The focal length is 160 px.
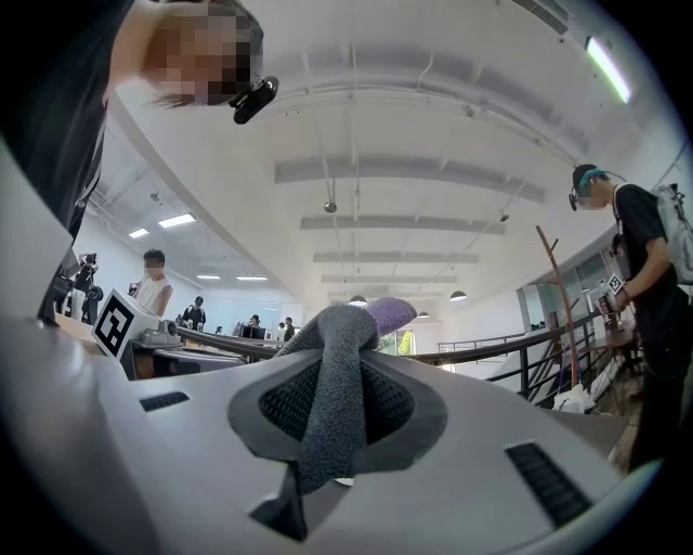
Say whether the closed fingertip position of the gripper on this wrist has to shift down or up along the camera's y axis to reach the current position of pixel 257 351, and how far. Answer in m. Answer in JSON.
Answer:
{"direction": "down", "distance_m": 0.496}

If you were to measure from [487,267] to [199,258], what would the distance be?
10.80 meters

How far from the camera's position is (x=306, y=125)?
5.819 feet

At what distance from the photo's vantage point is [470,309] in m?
5.06

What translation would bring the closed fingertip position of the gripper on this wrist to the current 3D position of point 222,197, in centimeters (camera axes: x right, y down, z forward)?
(-138.1, -90.6, 144.3)

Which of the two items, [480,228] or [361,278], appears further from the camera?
[361,278]

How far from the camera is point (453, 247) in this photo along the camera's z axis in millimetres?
4551

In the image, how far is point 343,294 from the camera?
772.2 cm

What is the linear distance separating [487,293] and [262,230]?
21.227ft

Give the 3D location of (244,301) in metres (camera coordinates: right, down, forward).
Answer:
(-3.668, 1.125, 5.516)

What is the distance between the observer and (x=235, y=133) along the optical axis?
4.881ft

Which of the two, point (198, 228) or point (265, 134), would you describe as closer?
point (265, 134)

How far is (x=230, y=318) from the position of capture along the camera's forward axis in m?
5.16

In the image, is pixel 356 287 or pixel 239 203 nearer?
pixel 239 203

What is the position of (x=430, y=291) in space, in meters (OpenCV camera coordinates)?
(3.895, 0.861, 6.752)

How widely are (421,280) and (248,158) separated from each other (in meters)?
6.53

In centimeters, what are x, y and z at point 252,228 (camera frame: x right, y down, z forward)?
(-134.0, -64.8, 222.4)

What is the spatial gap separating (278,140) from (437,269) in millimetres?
6070

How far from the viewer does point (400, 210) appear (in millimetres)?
3504

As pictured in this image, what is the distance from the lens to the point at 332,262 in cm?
552.5

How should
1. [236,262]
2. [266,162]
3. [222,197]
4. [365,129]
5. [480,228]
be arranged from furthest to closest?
[236,262], [480,228], [266,162], [365,129], [222,197]

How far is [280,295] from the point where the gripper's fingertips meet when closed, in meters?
6.02

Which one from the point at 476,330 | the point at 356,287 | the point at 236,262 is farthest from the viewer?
the point at 356,287

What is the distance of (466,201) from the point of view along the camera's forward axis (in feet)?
9.59

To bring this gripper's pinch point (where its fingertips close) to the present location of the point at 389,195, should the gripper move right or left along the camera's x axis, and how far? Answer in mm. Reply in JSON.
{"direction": "right", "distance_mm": 960}

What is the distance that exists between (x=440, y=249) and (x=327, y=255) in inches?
143.49

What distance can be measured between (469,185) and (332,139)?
8.107 feet
